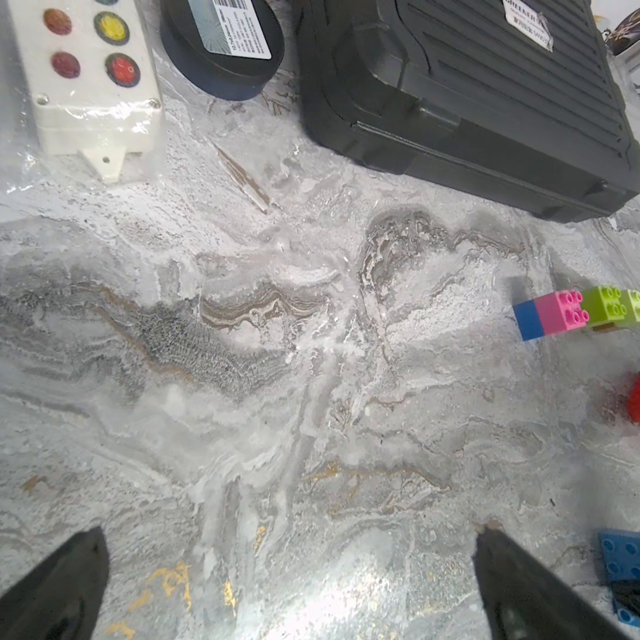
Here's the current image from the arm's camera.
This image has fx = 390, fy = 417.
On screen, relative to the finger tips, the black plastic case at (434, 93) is higher.
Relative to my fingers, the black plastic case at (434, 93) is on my right.
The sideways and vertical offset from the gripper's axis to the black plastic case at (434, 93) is 9.1 centimetres right and 10.2 centimetres up.
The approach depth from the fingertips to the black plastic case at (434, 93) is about 22.3 centimetres.
